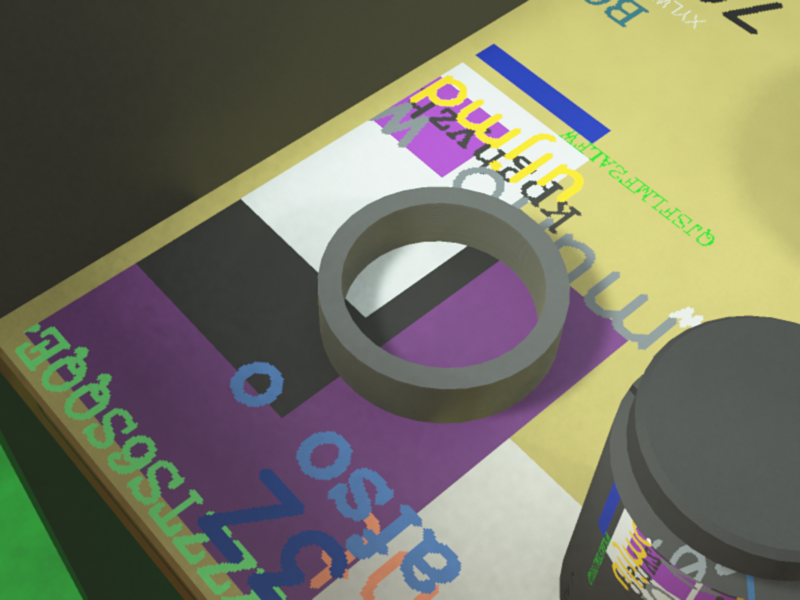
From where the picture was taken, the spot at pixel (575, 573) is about 13.6 in away.
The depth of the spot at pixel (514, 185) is 19.0 in.
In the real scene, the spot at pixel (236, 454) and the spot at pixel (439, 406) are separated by 2.9 in, point to point.
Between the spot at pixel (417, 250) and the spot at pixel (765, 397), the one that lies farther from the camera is the spot at pixel (417, 250).
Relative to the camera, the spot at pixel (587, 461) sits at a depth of 16.0 in.
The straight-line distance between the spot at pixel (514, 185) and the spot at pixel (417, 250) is 2.2 in.
